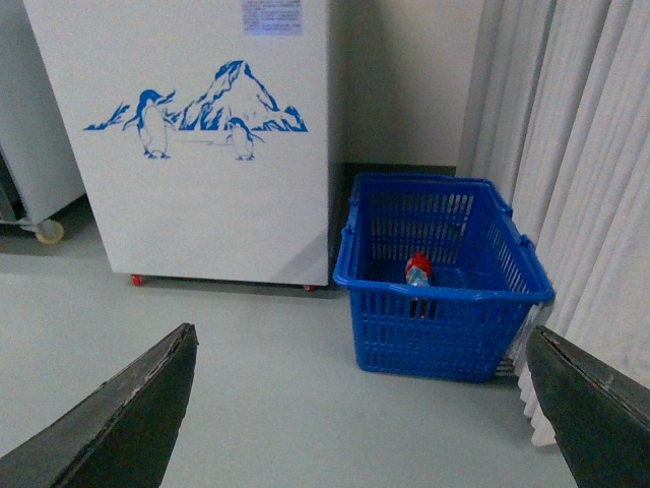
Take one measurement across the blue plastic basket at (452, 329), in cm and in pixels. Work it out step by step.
Physical size ≈ 33.0 cm
Edge pixels: (336, 266), (552, 287)
Size in pixels = √((552 − 336)² + (287 − 266)²) = 217 px
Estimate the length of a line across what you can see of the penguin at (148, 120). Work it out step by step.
Physical size ≈ 12.5 cm
Edge pixels: (146, 155), (150, 89)
Size in pixels = √((150 − 146)² + (155 − 89)²) = 66 px
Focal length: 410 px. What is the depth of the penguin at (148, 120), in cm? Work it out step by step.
Depth = focal length × physical size / size in pixels = 410 × 12.5 / 66 = 77.7 cm
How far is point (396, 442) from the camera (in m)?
0.69
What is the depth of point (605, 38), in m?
0.48
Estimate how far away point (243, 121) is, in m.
0.73
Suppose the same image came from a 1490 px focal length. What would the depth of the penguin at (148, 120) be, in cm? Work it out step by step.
Depth = focal length × physical size / size in pixels = 1490 × 12.5 / 66 = 282.2 cm
